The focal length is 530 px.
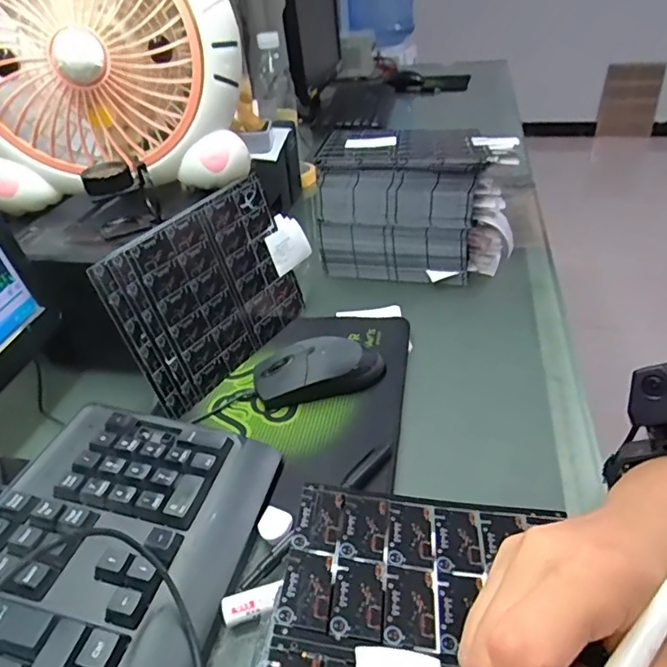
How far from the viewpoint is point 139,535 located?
318 millimetres

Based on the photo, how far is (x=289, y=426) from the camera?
0.427 metres

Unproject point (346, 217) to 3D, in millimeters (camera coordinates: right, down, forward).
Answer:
(14, -131, 592)

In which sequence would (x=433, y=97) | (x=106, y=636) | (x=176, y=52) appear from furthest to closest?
(x=433, y=97), (x=176, y=52), (x=106, y=636)

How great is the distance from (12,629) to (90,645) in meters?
0.043

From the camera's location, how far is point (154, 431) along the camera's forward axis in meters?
0.395

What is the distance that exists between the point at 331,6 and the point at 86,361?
4.042 feet

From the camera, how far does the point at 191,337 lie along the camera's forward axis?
1.475 feet

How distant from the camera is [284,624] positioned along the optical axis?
230mm

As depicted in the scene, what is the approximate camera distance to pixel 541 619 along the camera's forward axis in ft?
0.564

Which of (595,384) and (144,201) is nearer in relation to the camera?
(144,201)

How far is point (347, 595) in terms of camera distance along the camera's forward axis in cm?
24.4

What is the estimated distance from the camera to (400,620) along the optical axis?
23.7cm

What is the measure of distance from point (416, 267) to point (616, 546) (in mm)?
445

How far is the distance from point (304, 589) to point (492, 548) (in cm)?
9.9

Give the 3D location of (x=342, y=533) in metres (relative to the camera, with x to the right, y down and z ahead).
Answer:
(0.004, 0.103, 0.271)

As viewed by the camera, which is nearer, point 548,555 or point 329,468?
point 548,555

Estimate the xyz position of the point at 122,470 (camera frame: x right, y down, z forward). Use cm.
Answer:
(-14.1, 9.2, 35.3)

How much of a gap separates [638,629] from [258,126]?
0.605m

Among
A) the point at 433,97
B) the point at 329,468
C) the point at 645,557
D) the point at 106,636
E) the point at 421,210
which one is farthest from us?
the point at 433,97

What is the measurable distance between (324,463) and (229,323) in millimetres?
167

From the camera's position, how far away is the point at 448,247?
58.7 cm

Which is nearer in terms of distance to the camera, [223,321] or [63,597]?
[63,597]
